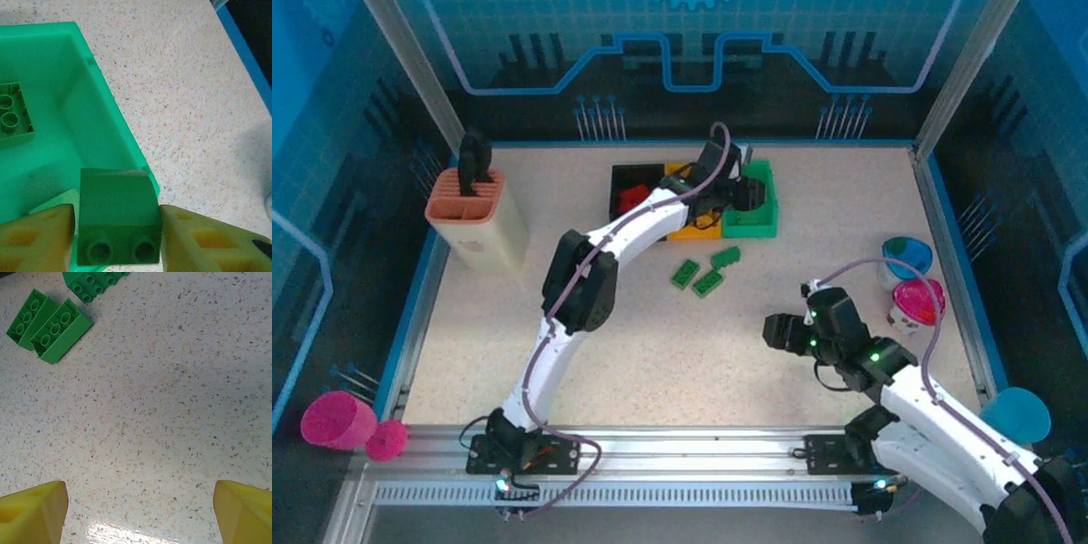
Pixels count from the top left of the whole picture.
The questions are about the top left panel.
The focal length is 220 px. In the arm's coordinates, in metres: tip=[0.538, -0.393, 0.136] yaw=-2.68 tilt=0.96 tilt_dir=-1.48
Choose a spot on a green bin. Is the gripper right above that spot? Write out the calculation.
Green bin: pixel (101, 102)
Going straight down, the gripper lands at: (115, 216)
Error right in the picture ≈ 0.008 m (measured parallel to the ground, though from here the point appears left of the landing spot)
Error up in the picture ≈ 0.080 m
Picture right, in the arm's axes = (cos(yaw), sin(yaw)) = (cos(-2.68), sin(-2.68)) = (-0.895, -0.445)
Picture up, in the arm's axes = (-sin(yaw), cos(yaw)) = (0.445, -0.895)
Move = error right × picture right + error up × picture up = 0.008 × (-0.895, -0.445) + 0.080 × (0.445, -0.895) = (0.028, -0.075) m
New position = tip + move = (0.538, -0.393) + (0.028, -0.075) = (0.566, -0.468) m
Length of the move = √(0.028² + (-0.075)²) = 0.080 m
Lined up (within 0.02 m)? 0.080 ≥ 0.02, so no
